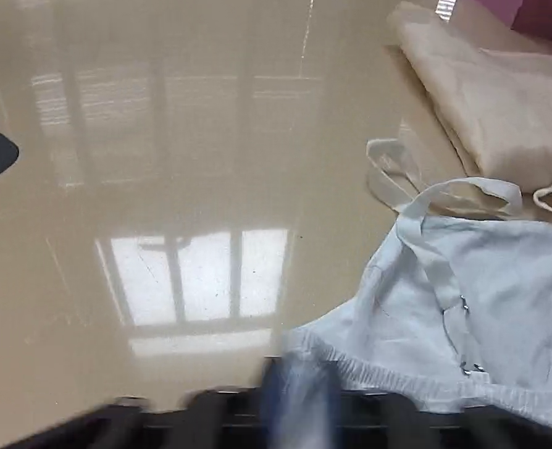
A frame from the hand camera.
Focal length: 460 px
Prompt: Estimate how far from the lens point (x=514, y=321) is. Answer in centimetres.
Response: 17.1

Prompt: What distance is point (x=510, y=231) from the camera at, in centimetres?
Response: 20.7

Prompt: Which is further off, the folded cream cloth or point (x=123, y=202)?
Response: folded cream cloth

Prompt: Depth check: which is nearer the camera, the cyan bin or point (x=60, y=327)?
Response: No cyan bin in view

